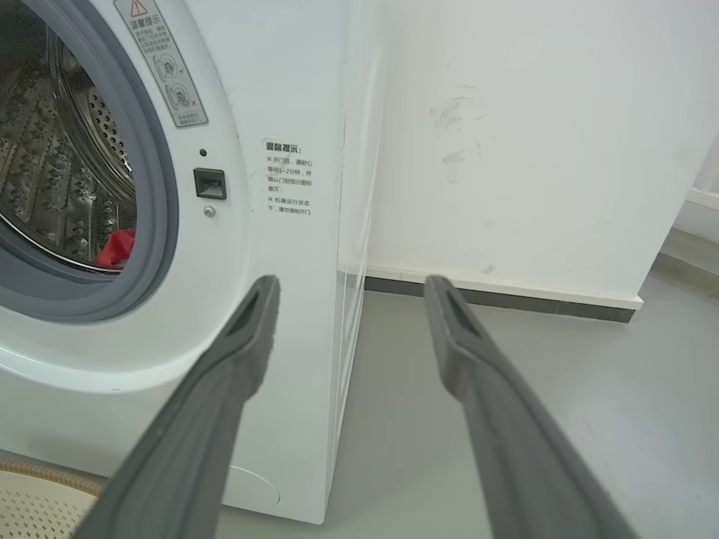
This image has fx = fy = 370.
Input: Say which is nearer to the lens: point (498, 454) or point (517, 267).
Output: Point (498, 454)
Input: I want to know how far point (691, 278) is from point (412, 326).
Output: 37.9 inches
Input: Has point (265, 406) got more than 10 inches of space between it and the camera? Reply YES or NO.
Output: YES
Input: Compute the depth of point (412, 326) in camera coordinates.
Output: 34.9 inches
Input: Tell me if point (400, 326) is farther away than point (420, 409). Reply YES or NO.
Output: YES
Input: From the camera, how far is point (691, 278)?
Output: 45.7 inches
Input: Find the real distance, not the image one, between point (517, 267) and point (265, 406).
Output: 28.5 inches
